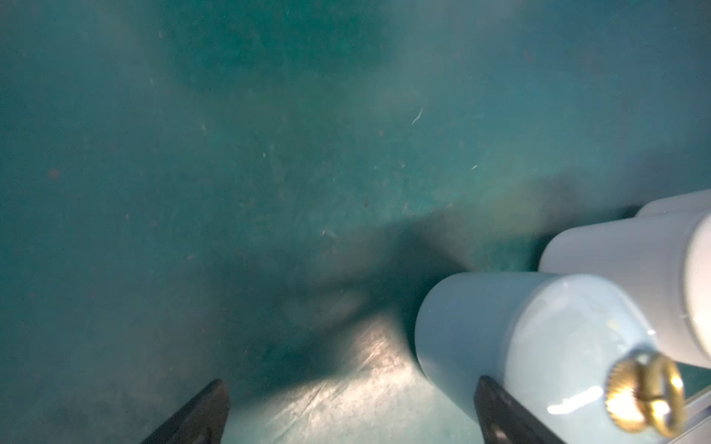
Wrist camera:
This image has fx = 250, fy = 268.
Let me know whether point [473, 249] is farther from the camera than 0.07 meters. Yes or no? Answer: yes
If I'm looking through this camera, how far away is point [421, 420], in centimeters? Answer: It's 15.7 centimeters away.
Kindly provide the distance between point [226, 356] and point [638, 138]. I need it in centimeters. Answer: It's about 35.0 centimeters.
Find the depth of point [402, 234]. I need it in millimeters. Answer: About 160 millimeters.
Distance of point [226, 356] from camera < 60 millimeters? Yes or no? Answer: no
